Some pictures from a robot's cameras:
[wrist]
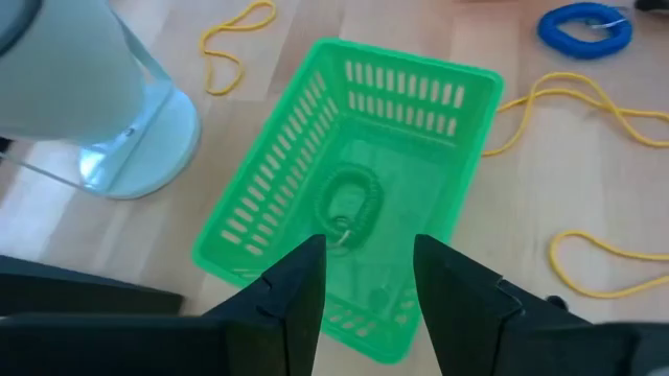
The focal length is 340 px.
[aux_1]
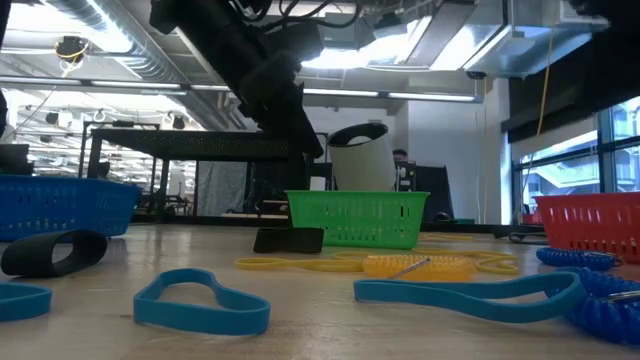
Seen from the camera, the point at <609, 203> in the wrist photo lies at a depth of 193 millimeters.
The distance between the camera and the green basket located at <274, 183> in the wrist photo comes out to 205 millimeters.
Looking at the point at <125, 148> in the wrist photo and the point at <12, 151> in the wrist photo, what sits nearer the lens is the point at <125, 148> in the wrist photo.
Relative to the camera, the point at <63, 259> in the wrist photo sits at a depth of 249 millimeters.
